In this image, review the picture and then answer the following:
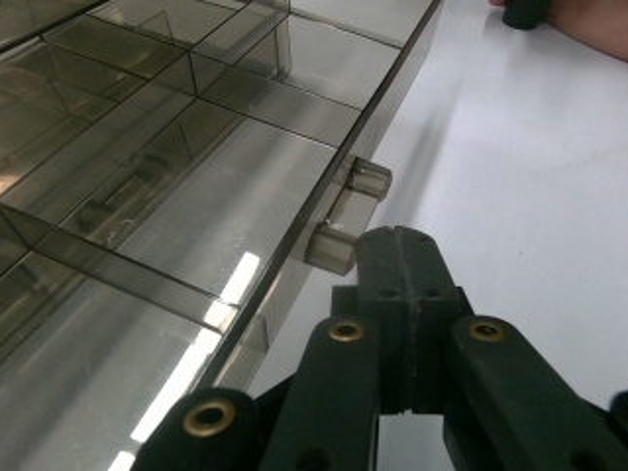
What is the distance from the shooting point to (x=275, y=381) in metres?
0.107

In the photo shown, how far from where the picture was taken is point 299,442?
5.1 centimetres

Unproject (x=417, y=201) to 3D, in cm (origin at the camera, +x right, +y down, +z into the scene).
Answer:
(4.3, -1.4, 17.2)

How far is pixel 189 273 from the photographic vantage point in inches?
5.95

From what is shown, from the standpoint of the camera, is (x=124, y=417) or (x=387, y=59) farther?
(x=387, y=59)

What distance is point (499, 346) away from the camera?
65 mm

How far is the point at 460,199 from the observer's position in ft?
0.566

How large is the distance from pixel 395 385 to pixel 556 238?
0.382ft

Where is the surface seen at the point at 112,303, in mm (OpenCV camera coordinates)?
(-65, 22, 144)

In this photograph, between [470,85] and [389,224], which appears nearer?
[389,224]

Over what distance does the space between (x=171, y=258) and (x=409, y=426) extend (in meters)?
0.097

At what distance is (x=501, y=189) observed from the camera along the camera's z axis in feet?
0.579

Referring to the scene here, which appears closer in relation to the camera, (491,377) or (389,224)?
(491,377)

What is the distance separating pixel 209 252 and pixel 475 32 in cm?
22.5

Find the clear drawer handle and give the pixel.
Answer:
[348, 210]

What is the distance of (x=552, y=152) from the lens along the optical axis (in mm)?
192

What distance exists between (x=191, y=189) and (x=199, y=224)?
2.0cm

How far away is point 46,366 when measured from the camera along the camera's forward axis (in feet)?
0.432
